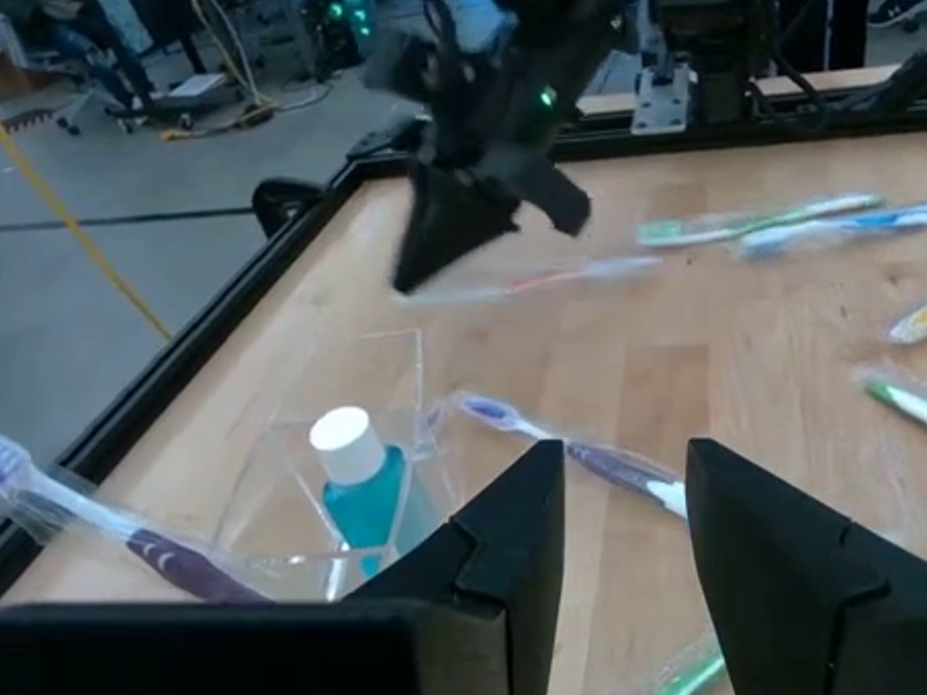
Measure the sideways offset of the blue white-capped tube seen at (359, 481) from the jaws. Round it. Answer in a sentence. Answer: Taken left-right from the claw, the blue white-capped tube seen at (359, 481) is located 9 cm left.
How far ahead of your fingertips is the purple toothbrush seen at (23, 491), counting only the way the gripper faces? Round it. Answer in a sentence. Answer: Ignoring sideways offset, the purple toothbrush seen at (23, 491) is ahead of the fingertips along the gripper's axis by 6 cm.
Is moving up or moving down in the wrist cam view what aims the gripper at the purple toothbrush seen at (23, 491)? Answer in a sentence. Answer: From the wrist cam's viewpoint, getting the tool on the purple toothbrush seen at (23, 491) means going down.
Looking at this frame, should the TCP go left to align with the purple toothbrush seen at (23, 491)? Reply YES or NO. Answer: YES
